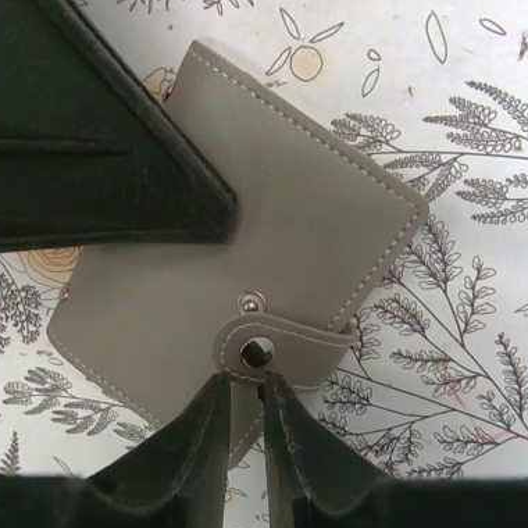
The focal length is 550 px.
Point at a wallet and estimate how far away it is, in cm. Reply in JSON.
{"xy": [153, 317], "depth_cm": 17.0}
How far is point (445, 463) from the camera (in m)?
0.174
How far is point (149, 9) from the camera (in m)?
0.160
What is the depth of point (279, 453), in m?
0.095
